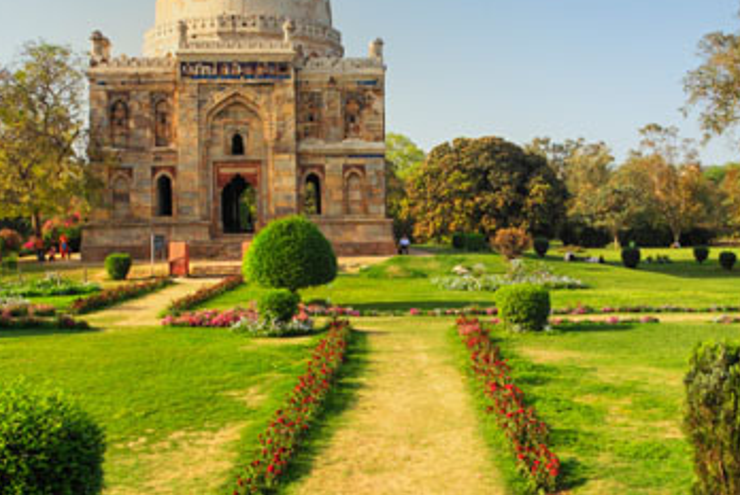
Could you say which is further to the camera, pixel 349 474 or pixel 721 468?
pixel 349 474

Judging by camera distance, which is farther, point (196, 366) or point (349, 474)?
point (196, 366)

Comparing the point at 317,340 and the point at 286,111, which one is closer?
the point at 317,340

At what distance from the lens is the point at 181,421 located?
9.08 m

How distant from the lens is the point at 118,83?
36215 mm

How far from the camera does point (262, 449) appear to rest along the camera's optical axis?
7842 mm

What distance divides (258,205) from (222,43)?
771 cm

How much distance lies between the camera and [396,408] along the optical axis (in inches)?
381

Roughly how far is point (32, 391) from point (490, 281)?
63.9ft

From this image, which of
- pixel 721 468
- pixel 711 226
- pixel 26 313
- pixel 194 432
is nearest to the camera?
pixel 721 468

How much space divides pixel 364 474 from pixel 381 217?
29289mm

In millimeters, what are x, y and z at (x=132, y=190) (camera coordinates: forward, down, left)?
(35860, -2672, 11015)

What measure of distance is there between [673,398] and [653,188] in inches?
1894

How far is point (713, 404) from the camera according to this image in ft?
16.6

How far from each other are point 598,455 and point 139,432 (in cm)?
496

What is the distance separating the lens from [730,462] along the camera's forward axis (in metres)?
4.96

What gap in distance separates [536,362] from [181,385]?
550 centimetres

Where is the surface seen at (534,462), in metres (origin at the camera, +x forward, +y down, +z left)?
(7.17, 2.01, -1.54)

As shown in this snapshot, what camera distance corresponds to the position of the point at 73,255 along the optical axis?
124 ft

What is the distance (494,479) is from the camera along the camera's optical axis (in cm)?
715

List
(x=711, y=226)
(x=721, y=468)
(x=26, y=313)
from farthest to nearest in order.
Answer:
1. (x=711, y=226)
2. (x=26, y=313)
3. (x=721, y=468)

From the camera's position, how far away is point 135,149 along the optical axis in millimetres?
36033

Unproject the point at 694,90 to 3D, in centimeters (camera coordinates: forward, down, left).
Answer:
(3318, -687, -1416)
